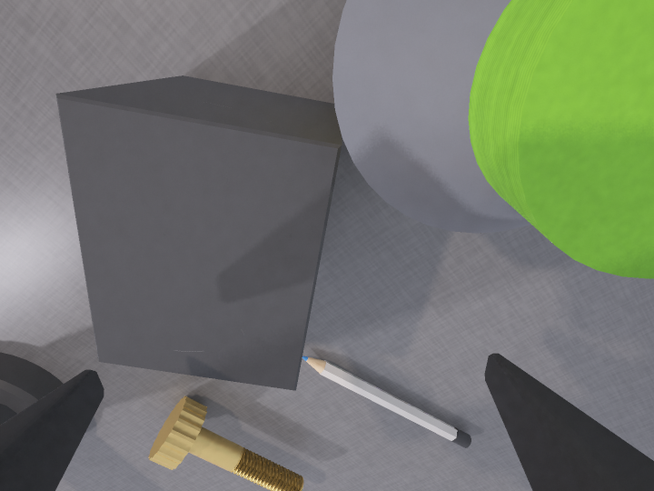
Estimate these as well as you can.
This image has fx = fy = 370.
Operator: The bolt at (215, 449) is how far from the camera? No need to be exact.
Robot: Around 9 inches.
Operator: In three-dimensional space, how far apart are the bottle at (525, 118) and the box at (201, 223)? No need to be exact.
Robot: Around 3 inches.
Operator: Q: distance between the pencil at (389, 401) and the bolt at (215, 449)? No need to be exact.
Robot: Around 4 inches.
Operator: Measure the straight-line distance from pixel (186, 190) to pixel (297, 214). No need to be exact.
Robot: Around 1 inch.
